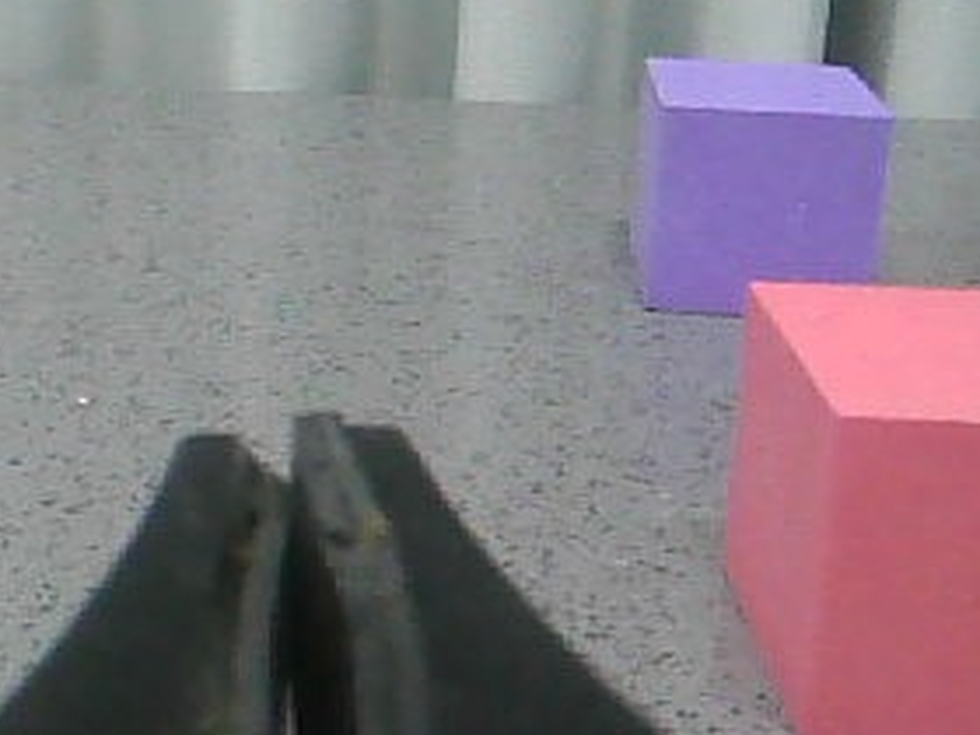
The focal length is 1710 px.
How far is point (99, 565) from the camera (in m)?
0.341
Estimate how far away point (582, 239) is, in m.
0.542
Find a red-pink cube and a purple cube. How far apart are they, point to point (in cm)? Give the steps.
Red-pink cube: at (967, 474), depth ≈ 27.5 cm
Purple cube: at (757, 152), depth ≈ 46.6 cm
Offset in the image plane ≈ 5.5 cm
Depth offset = 46.6 - 27.5 = 19.1 cm
Total distance = √(offset in the image plane² + depth offset²) = √(5.5² + 19.1²) = 19.9 cm
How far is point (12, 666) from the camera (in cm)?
30.6
